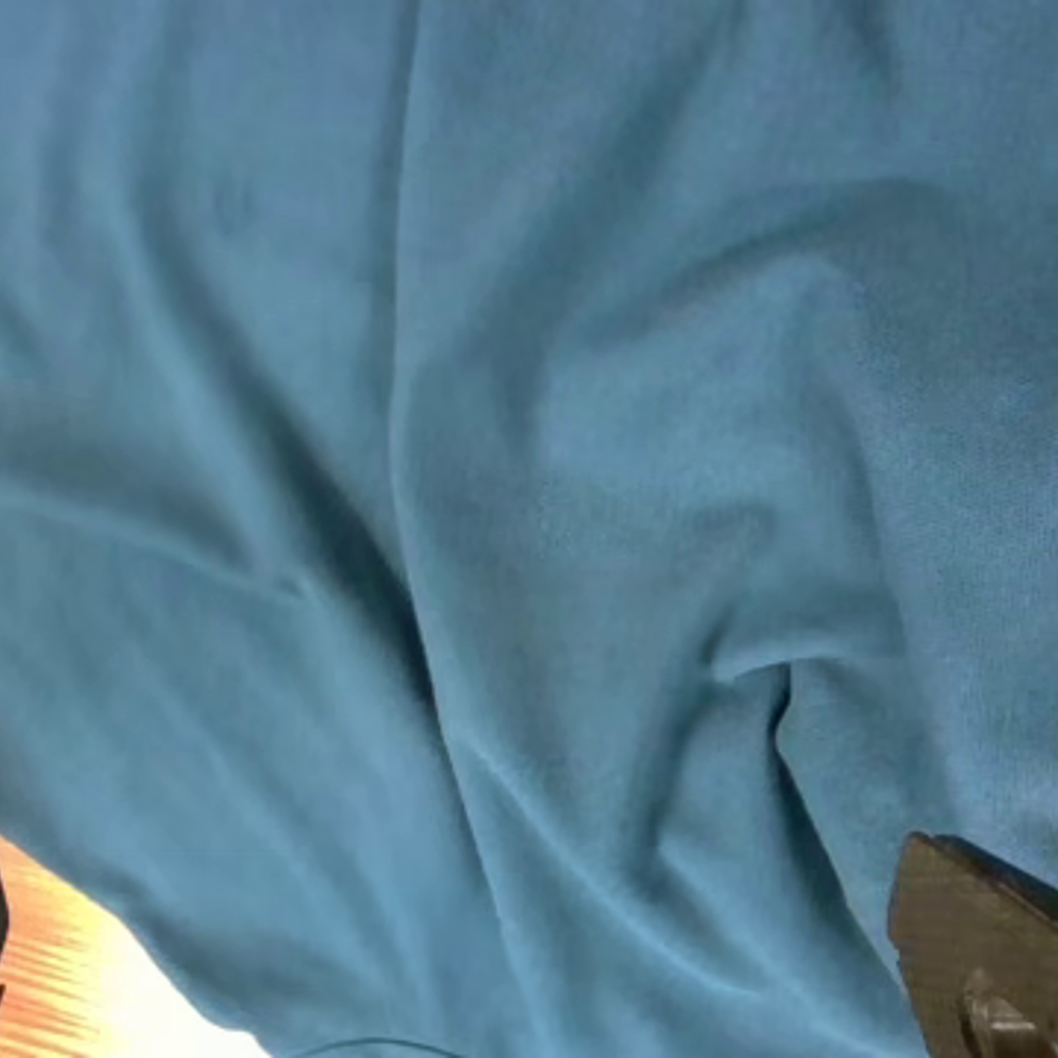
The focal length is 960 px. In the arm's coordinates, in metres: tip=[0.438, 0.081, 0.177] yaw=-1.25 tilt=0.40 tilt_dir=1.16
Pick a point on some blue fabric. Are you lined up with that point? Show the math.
Blue fabric: at (518, 465)
Going straight down, the gripper lands at: (668, 548)
Error right in the picture ≈ -0.043 m
Error up in the picture ≈ 0.022 m
Picture right, in the arm's axes = (cos(yaw), sin(yaw)) = (cos(-1.25), sin(-1.25)) = (0.315, -0.949)
Picture up, in the arm's axes = (-sin(yaw), cos(yaw)) = (0.949, 0.315)
Move = error right * picture right + error up * picture up = -0.043 * (0.315, -0.949) + 0.022 * (0.949, 0.315) = (0.007, 0.048) m
Goal = tip + move = (0.438, 0.081) + (0.007, 0.048) = (0.445, 0.129) m
Distance to move = sqrt(0.007^2 + 0.048^2) = 0.049 m
Lined up (within 0.02 m)? 0.049 >= 0.02, so no
